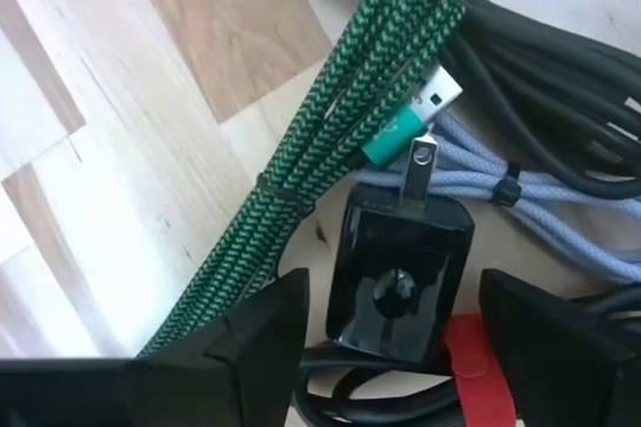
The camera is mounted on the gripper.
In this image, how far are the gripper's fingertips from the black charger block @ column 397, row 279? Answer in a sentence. From the end effector fingertips to the black charger block @ column 397, row 279 it is 1.4 centimetres.
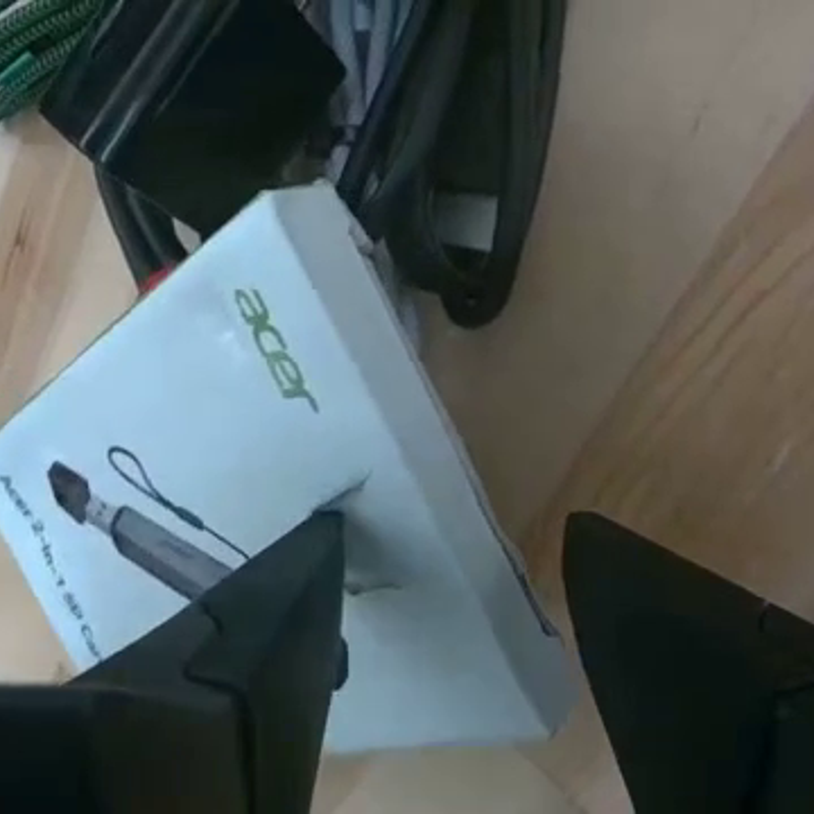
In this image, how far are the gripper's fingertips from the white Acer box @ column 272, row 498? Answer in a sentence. From the end effector fingertips to the white Acer box @ column 272, row 498 it is 2.8 centimetres.
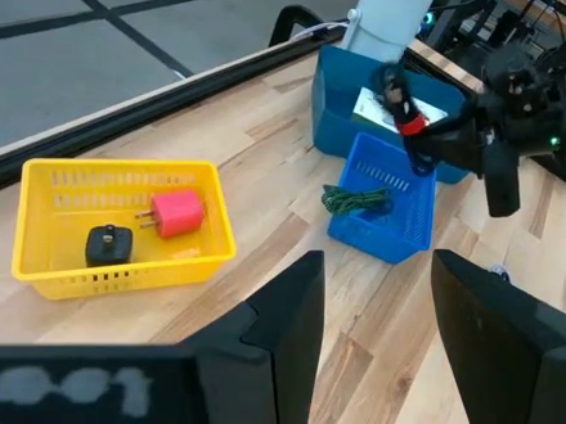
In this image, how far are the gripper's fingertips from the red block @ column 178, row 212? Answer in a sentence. From the end effector fingertips to the red block @ column 178, row 212 it is 31.7 centimetres.
